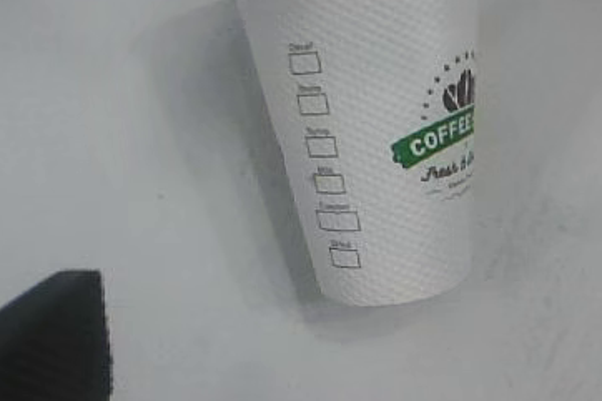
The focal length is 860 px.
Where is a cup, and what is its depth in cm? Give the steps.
Location: (363, 39)
Endpoints: (278, 136), (474, 120)
Size in the image = √((474 − 278)² + (136 − 120)²) = 197 px
Physical size ≈ 6.5 cm
Depth = focal length × physical size ÷ size in the image = 860 × 6.5 ÷ 197 = 28.4 cm
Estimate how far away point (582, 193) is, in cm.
33.0
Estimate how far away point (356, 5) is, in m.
0.259
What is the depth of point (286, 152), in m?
0.284
